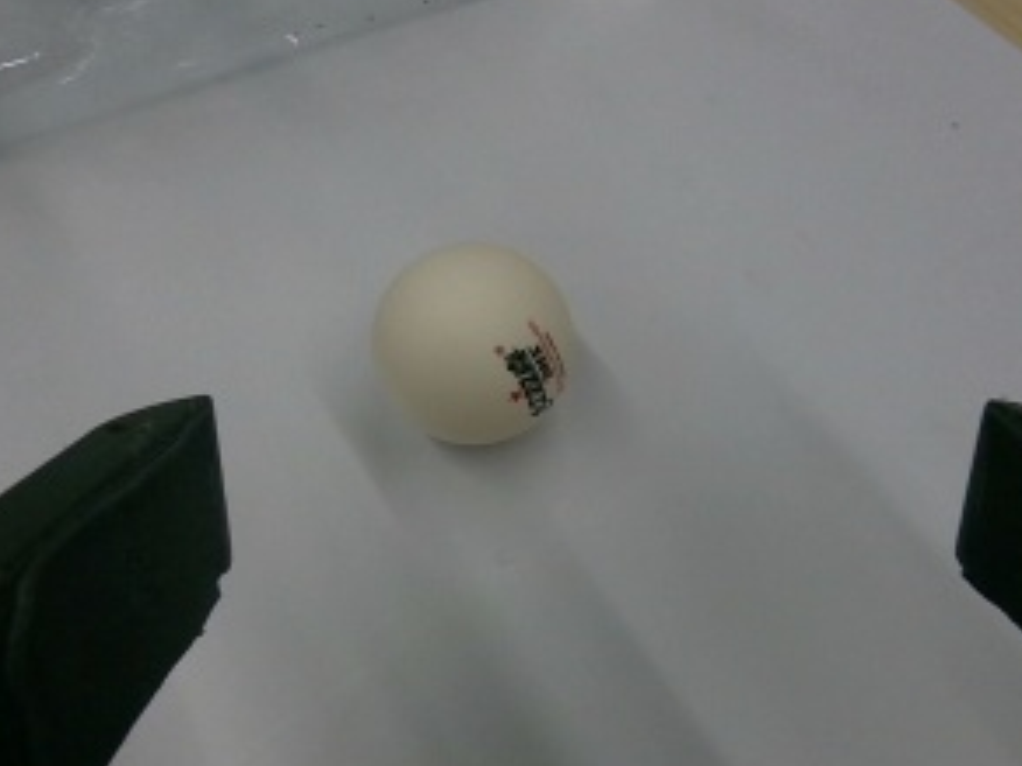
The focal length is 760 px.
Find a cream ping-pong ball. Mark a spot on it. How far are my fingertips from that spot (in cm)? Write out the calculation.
Where the fingertips would meet: pixel (586, 435), depth ≈ 11.2 cm
Cream ping-pong ball: pixel (474, 334), depth ≈ 13.4 cm
Ahead = object depth - fingertip depth = 13.4 - 11.2 = 2.2 cm
Right of the fingertips ≈ -1.8 cm
Down from the fingertips ≈ -1.6 cm
Straight-line distance = sqrt(ahead^2 + right^2 + down^2) = sqrt(2.2^2 + (-1.8)^2 + (-1.6)^2) = 3.3 cm
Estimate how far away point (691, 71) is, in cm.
22.5
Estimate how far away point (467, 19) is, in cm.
22.8
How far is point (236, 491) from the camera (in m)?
0.151
